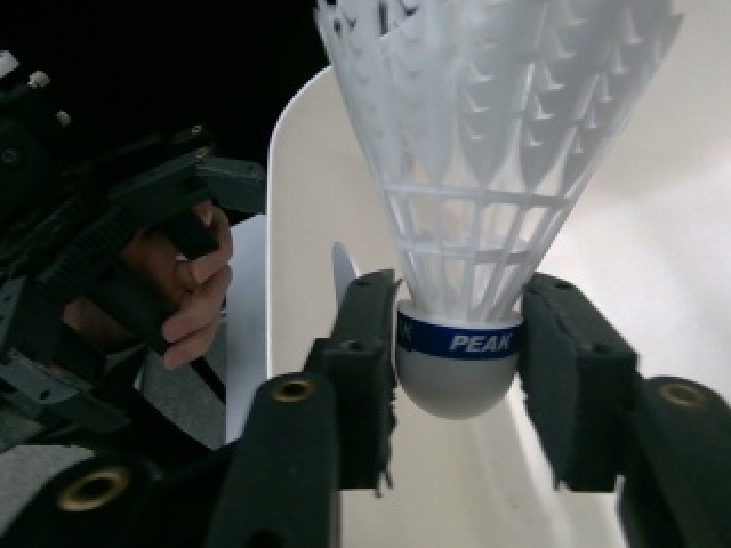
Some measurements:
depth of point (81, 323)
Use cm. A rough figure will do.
26 cm.
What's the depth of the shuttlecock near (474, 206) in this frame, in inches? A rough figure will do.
3 in.
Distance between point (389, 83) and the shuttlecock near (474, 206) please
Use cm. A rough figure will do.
2 cm.
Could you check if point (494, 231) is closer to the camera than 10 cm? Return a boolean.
True
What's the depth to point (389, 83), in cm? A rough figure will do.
6 cm.
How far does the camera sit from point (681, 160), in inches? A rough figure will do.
10 in.
